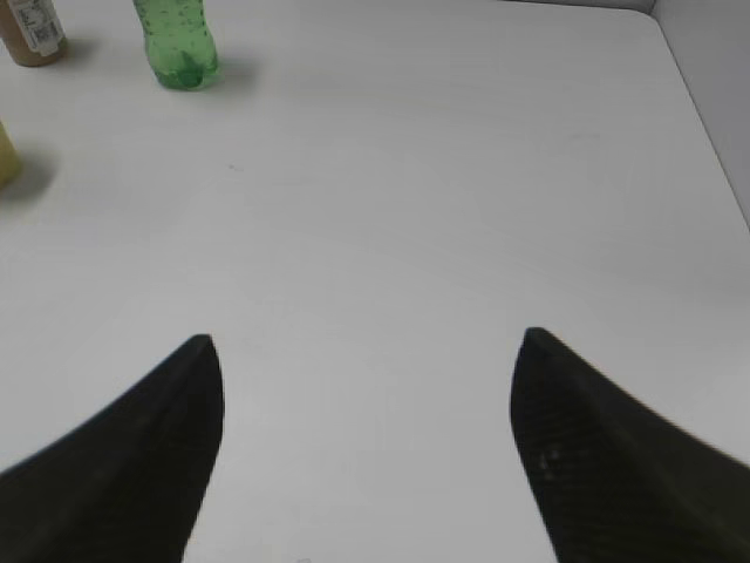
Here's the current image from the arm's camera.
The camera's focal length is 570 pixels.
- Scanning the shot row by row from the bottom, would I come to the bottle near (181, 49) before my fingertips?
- No.
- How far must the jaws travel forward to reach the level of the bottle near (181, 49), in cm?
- That'd be 42.0 cm.
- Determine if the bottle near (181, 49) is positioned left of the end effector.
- Yes.
